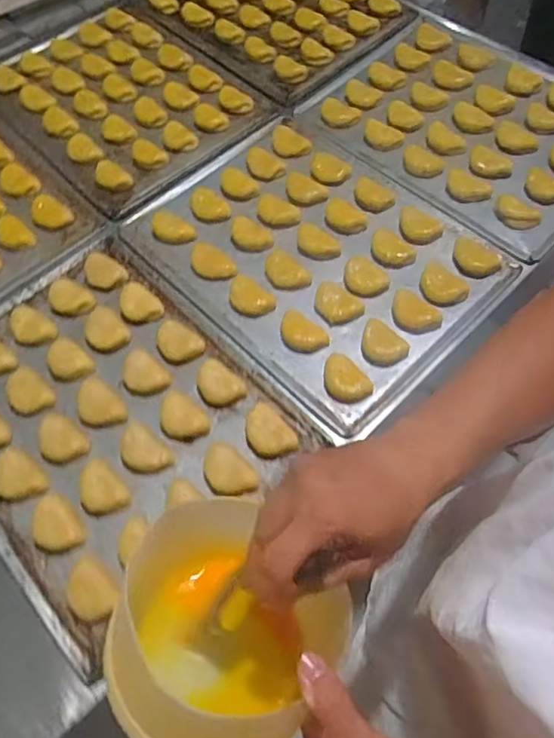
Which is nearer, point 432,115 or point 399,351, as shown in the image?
point 399,351

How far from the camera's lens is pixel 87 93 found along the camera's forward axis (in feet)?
3.18

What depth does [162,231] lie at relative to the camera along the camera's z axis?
81.4 centimetres

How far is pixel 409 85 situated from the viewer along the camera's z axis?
0.91 metres

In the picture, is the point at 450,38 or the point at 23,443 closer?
the point at 23,443

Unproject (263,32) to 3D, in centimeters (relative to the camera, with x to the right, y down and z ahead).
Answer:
(-2.4, -61.5, 104.1)

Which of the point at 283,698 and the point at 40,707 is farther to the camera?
the point at 40,707

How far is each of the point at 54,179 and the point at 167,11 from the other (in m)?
0.43

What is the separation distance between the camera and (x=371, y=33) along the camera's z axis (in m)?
1.00

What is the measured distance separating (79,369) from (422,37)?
780mm

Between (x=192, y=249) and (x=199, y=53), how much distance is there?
1.446 ft

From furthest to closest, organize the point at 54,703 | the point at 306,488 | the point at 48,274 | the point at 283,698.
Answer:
the point at 48,274
the point at 54,703
the point at 283,698
the point at 306,488

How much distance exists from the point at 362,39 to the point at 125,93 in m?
0.42

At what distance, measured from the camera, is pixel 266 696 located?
0.47m

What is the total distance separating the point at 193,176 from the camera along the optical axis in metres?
0.87

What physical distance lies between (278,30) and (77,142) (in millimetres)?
419

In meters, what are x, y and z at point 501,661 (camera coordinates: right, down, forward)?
(0.107, 0.139, 0.280)

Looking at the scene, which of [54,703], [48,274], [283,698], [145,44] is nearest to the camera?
[283,698]

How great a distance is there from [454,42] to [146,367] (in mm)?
744

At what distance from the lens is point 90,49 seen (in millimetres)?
1035

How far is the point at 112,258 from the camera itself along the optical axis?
80.5 cm

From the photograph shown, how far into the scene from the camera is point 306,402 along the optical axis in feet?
2.22

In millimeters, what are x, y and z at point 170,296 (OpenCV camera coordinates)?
(-139, -96, 769)
